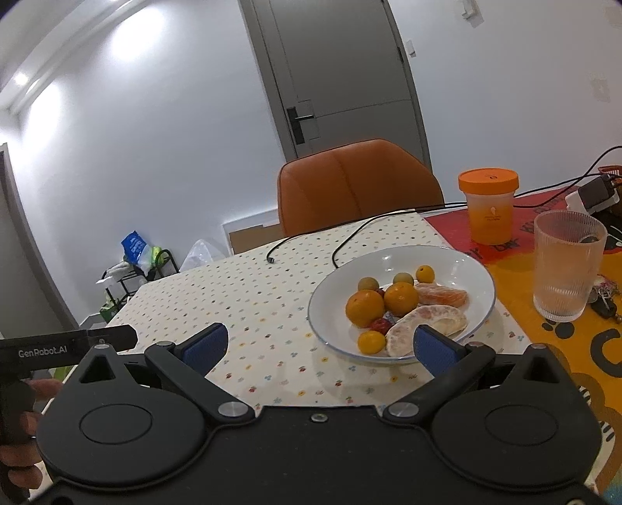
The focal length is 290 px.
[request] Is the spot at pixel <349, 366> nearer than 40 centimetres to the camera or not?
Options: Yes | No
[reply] Yes
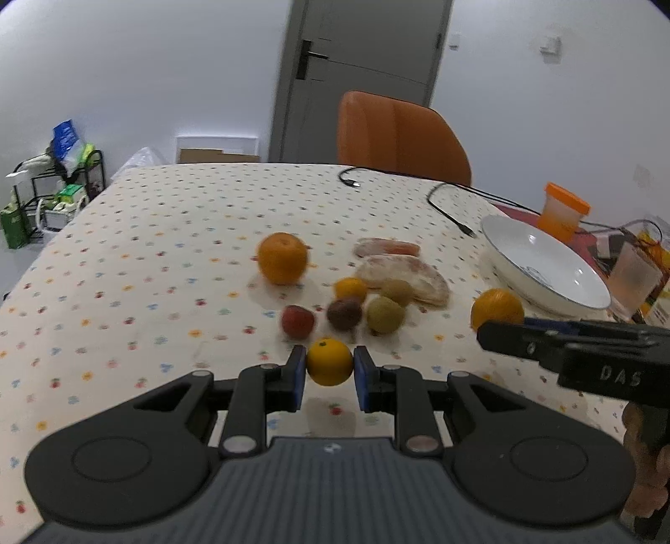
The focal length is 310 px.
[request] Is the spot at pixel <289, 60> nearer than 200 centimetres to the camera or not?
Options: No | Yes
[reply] Yes
